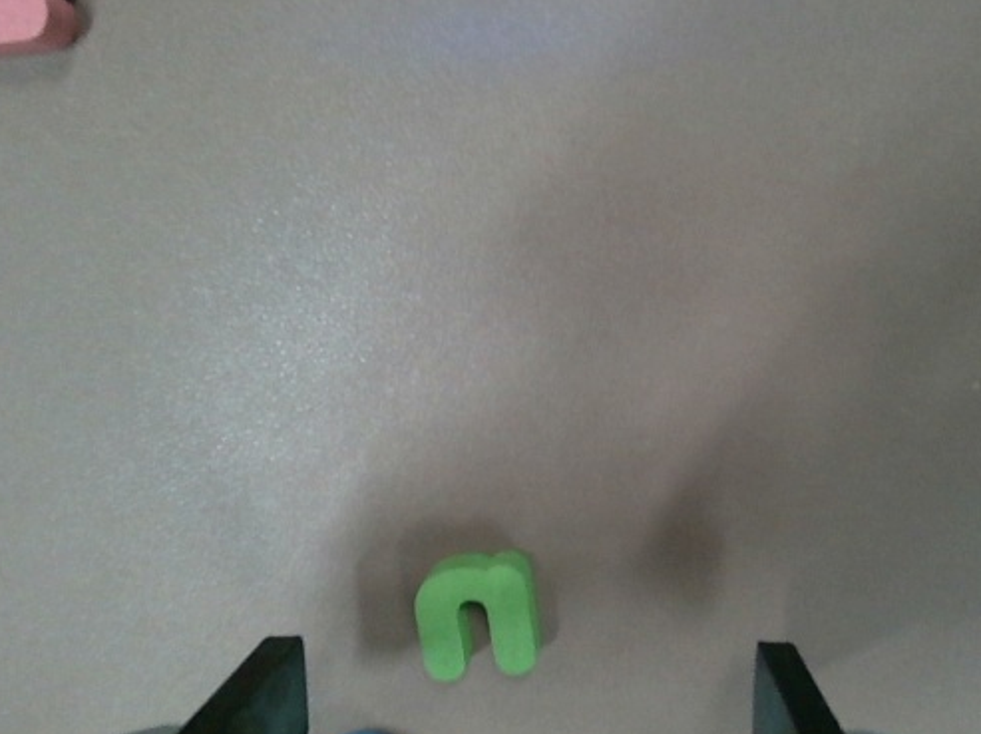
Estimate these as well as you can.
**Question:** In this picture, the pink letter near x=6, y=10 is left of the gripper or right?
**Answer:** left

